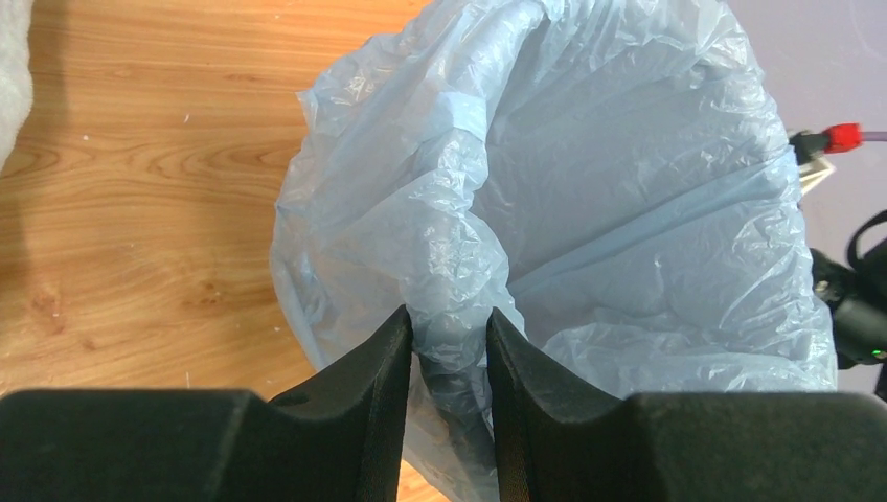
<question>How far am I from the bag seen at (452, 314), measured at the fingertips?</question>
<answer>2.6 cm</answer>
